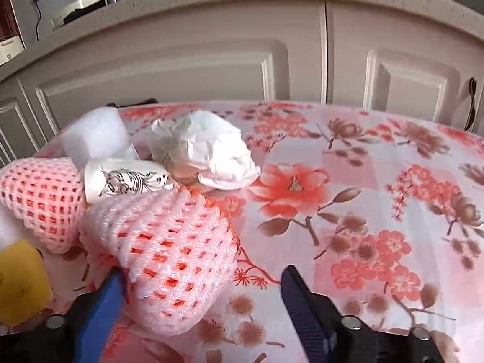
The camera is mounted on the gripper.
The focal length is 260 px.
Please give distance of the paper wrapper at 202,151 from the white foam block at 100,134. Answer in millimetres. Leave out the unit.
155
Is the width of the paper wrapper at 202,151 above 40 mm? Yes or no?
yes
Which is closer: the white foam block at 100,134, the yellow sponge?
yellow sponge
